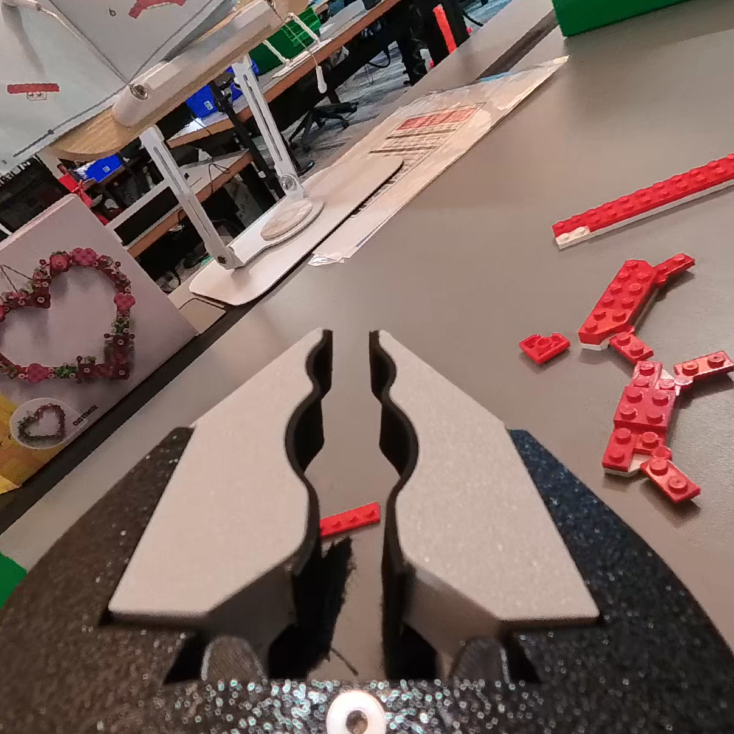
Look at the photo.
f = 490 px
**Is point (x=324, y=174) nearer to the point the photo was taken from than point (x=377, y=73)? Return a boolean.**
true

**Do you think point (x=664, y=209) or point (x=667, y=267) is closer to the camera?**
point (x=667, y=267)

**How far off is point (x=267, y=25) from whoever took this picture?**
45.4 cm

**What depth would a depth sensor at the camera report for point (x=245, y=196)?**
236.4 cm

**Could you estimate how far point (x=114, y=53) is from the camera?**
35.1 cm

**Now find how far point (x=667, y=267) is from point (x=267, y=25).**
42.1 cm

